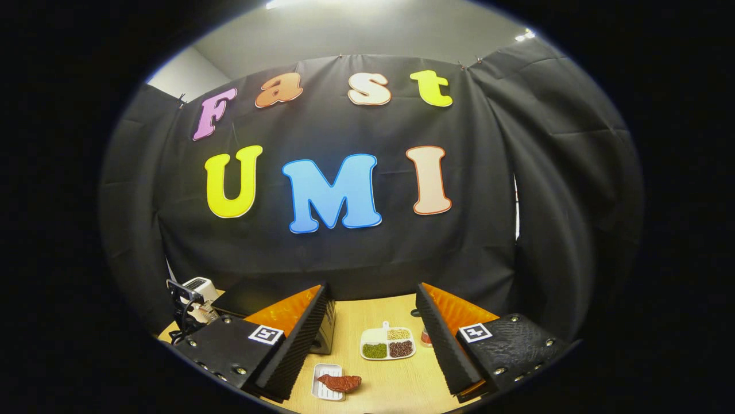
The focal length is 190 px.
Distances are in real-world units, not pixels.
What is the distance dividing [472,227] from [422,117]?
567mm

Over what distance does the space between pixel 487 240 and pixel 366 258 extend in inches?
21.03

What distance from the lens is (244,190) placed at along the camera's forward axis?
22.95 inches

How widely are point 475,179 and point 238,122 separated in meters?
1.057

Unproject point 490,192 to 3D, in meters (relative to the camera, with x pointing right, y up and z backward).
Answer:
(0.524, 0.090, -0.656)

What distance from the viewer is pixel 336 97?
61.1 centimetres

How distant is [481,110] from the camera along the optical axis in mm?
622

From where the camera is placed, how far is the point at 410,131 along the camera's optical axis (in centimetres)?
65.6

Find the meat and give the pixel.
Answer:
[340, 382]

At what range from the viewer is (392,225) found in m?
0.679

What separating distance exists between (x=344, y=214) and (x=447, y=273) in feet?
1.722

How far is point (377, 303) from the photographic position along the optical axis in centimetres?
63.3

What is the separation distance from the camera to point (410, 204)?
2.228ft

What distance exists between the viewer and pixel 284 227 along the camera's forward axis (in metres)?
0.642

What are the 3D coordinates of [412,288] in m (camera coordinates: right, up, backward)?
(0.186, -0.373, -0.694)
